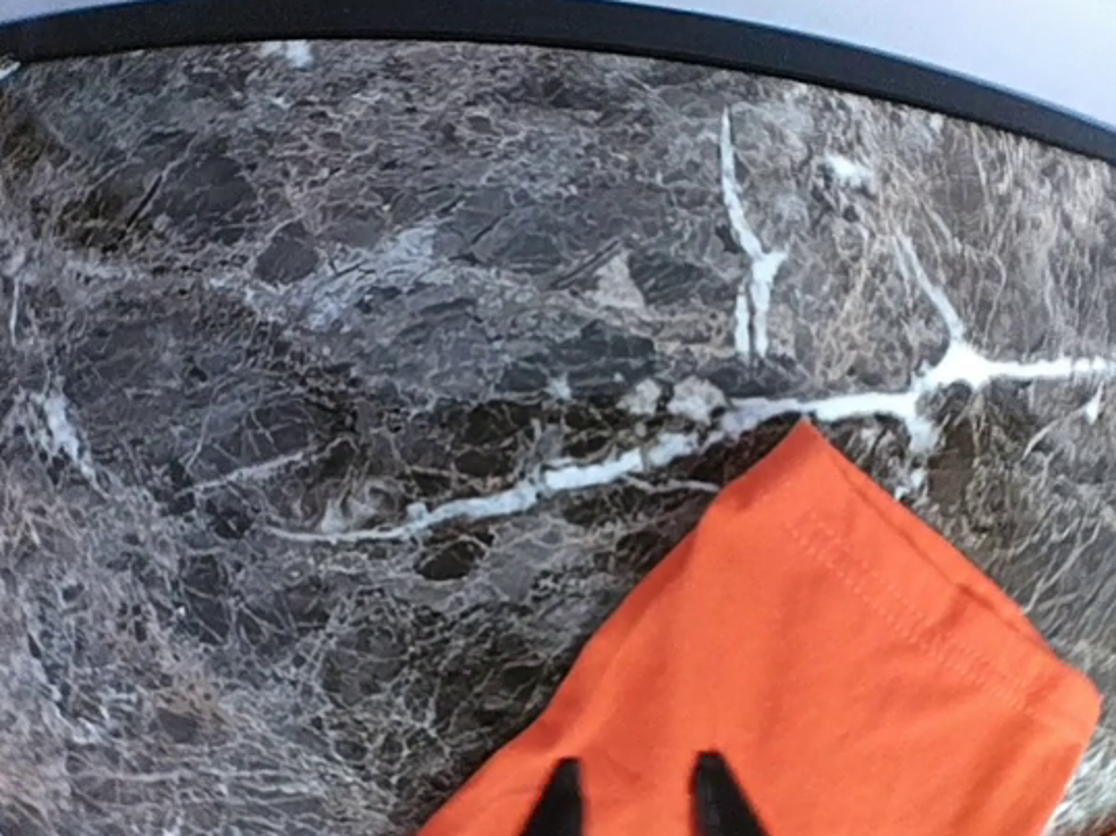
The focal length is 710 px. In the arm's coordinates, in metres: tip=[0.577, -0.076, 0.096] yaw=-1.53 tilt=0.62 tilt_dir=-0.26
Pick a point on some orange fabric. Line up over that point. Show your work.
Orange fabric: at (901, 729)
Going straight down, the gripper lands at: (578, 685)
Offset right in the picture ≈ 0.089 m
Offset up in the picture ≈ -0.022 m
Picture right, in the arm's axes = (cos(yaw), sin(yaw)) = (cos(-1.53), sin(-1.53)) = (0.041, -0.999)
Picture up, in the arm's axes = (-sin(yaw), cos(yaw)) = (0.999, 0.041)
Move = offset right × picture right + offset up × picture up = 0.089 × (0.041, -0.999) + (-0.022) × (0.999, 0.041) = (-0.018, -0.090) m
Goal = tip + move = (0.577, -0.076) + (-0.018, -0.090) = (0.559, -0.166) m
Length of the move = √((-0.018)² + (-0.090)²) = 0.092 m
Lined up already (within 0.02 m)? 0.092 ≥ 0.02, so no
